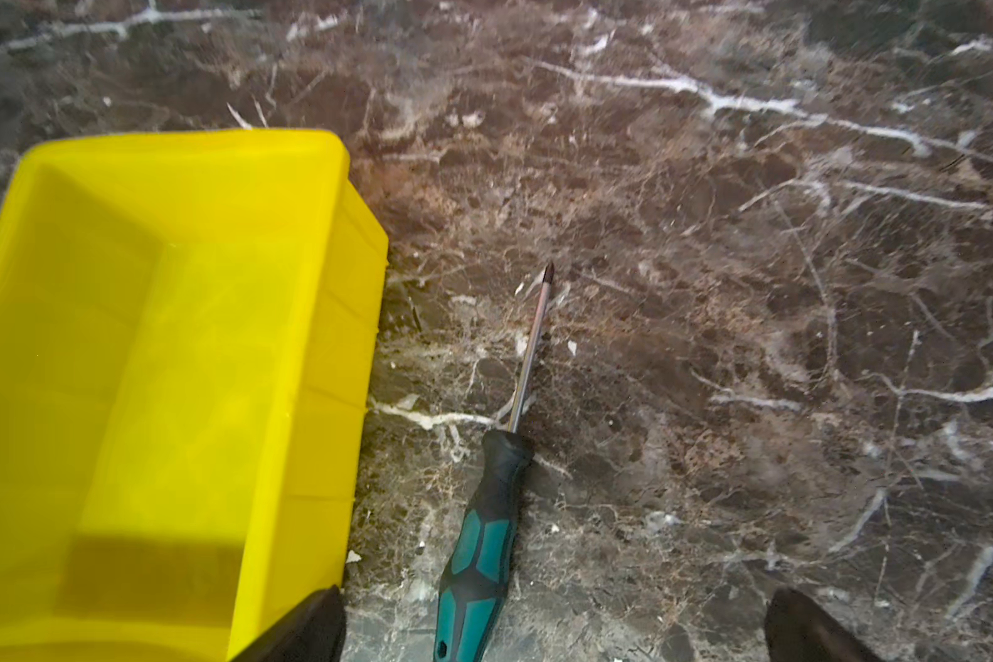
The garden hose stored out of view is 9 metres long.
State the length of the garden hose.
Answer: The garden hose is 9 metres long.
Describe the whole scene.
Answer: A yellow plastic bin sits on the left of a brown and grey marbled surface with white veins. To its right lies a screwdriver with a teal and black handle, its tip pointing away from the camera. Two dark gripper tips show at the bottom edge.
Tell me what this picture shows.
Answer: It shows a yellow bin and a teal and black screwdriver on a marbled surface, seen from above a gripper.
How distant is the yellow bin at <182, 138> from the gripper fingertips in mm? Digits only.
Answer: 273
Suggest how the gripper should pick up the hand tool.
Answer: Grip it across the handle.
